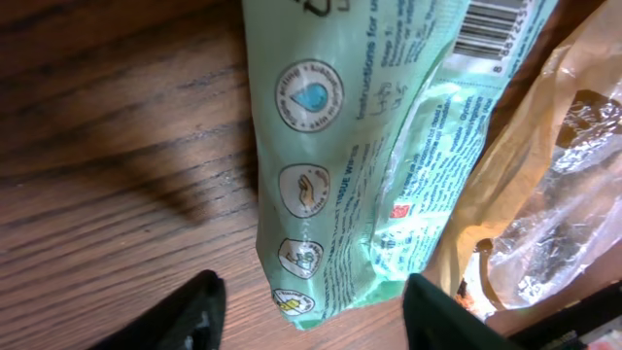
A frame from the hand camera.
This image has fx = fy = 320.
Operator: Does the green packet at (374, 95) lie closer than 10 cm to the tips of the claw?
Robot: Yes.
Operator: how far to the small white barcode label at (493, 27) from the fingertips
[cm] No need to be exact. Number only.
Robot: 8
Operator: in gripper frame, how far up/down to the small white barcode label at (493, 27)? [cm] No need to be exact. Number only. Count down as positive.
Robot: -7
